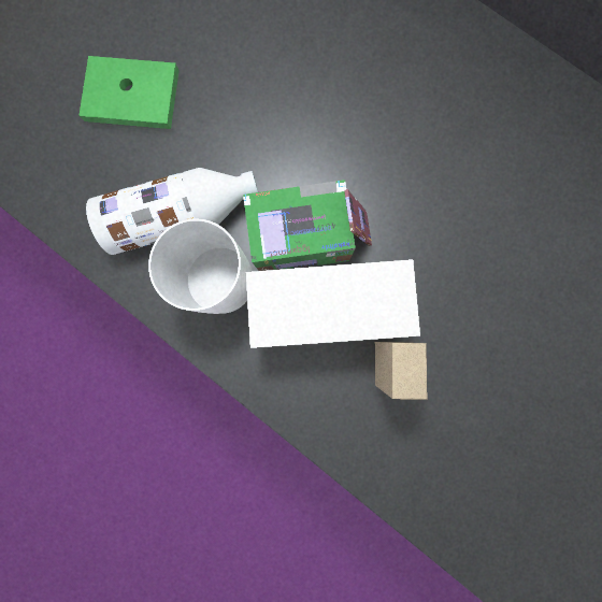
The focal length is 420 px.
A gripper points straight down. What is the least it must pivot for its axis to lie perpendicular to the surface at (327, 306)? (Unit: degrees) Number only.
0
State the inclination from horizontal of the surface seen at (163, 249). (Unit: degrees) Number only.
90
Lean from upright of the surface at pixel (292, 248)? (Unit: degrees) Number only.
90
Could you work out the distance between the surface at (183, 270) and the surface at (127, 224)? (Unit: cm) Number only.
7.8
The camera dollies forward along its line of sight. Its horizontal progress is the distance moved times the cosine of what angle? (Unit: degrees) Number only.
85
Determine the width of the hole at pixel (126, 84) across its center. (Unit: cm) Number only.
1.7
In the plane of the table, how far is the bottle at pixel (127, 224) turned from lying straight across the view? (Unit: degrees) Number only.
16
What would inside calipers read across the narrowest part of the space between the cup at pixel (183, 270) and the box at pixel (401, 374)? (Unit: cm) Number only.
15.7
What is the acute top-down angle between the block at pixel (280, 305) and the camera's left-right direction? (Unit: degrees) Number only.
4
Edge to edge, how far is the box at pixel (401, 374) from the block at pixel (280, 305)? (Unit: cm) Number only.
0.4
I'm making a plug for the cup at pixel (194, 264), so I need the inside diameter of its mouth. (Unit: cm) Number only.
8.4
